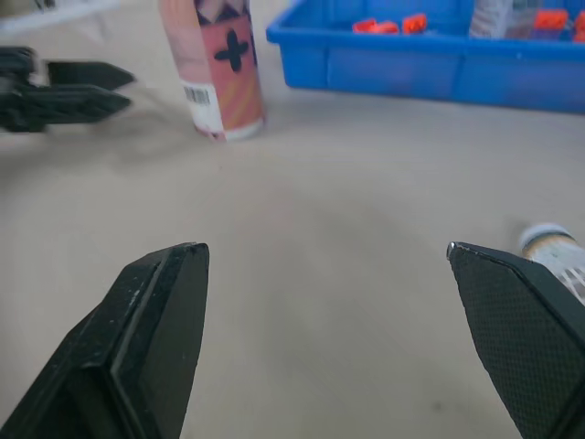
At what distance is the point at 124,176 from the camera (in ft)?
0.858

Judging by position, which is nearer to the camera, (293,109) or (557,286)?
(557,286)

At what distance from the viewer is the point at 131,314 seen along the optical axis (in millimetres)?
60

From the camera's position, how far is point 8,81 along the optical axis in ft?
0.840

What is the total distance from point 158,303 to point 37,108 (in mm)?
282

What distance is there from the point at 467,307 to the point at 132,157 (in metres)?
0.264

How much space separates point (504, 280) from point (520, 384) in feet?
0.067

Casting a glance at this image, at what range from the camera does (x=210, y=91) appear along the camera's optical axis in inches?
10.54

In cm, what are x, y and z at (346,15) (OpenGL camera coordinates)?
(6.7, 26.2, -45.1)

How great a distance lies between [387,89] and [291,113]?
0.313ft

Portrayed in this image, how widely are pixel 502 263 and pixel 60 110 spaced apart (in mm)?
313

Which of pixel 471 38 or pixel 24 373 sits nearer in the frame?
pixel 24 373

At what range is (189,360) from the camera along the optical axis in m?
0.075

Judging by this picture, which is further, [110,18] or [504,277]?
[110,18]

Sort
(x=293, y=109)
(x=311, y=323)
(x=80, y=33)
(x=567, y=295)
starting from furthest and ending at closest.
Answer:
1. (x=80, y=33)
2. (x=293, y=109)
3. (x=311, y=323)
4. (x=567, y=295)

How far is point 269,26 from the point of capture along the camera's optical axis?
12.74 inches

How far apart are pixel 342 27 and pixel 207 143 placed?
271 mm

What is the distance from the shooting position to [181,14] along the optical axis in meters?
0.233

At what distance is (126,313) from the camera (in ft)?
0.197

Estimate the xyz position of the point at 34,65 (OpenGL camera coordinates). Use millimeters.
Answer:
(-198, 118, -269)

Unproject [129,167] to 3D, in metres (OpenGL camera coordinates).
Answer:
(-0.125, 0.040, -0.269)

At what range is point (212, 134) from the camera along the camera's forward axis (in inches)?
11.40

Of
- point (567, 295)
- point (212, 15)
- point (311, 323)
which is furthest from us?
point (212, 15)
